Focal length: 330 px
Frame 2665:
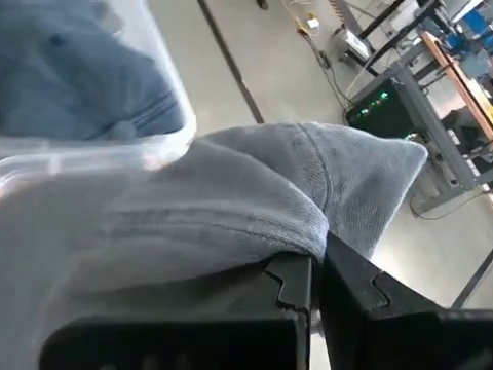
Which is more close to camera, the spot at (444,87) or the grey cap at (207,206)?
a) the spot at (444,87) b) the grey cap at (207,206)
b) the grey cap at (207,206)

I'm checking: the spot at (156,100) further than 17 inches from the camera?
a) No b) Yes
a) No

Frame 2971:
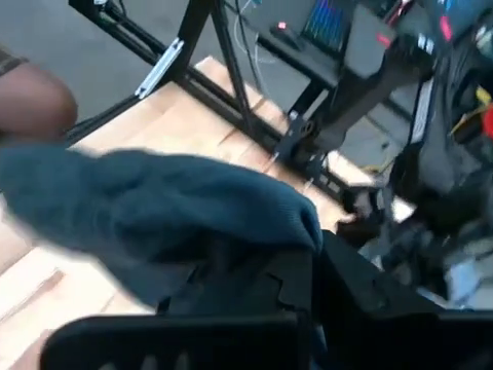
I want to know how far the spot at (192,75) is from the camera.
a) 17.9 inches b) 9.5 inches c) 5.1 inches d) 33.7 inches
d) 33.7 inches

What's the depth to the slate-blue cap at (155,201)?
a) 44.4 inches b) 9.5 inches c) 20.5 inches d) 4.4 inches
d) 4.4 inches

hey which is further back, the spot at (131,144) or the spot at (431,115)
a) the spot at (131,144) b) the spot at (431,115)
a) the spot at (131,144)

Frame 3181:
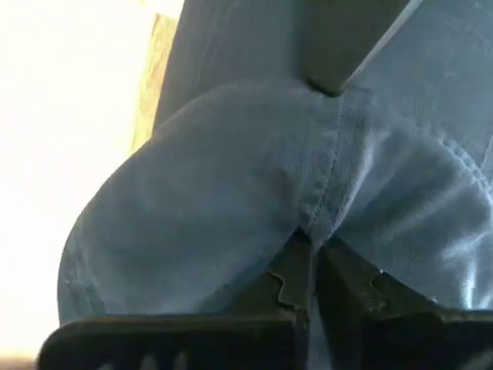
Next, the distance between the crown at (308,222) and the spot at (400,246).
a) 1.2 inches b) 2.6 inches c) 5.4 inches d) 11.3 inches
a) 1.2 inches

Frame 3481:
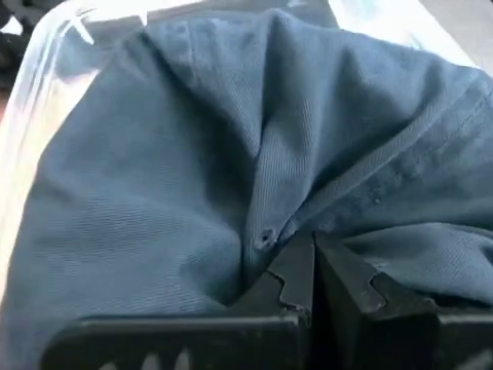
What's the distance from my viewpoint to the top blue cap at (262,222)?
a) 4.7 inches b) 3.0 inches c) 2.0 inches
a) 4.7 inches

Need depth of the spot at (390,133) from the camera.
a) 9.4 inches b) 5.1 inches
b) 5.1 inches

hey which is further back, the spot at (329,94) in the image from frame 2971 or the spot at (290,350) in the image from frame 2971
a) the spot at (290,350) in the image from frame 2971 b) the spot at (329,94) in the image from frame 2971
b) the spot at (329,94) in the image from frame 2971

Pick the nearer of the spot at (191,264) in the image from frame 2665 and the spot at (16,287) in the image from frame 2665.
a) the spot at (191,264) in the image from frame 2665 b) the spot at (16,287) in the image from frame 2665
a) the spot at (191,264) in the image from frame 2665

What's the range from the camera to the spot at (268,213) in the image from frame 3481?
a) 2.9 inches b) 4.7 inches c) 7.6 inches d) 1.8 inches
b) 4.7 inches

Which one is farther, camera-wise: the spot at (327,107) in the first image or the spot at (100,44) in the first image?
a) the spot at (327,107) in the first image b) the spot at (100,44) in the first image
a) the spot at (327,107) in the first image

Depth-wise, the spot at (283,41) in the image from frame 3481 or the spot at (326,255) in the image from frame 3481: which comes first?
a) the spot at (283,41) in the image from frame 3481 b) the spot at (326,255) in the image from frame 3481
b) the spot at (326,255) in the image from frame 3481

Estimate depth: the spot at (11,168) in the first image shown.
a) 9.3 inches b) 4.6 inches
a) 9.3 inches

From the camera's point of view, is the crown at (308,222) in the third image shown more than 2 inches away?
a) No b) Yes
b) Yes

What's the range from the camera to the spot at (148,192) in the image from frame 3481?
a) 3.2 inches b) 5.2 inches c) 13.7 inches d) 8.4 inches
b) 5.2 inches

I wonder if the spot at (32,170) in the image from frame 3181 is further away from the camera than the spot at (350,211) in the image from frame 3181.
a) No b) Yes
b) Yes

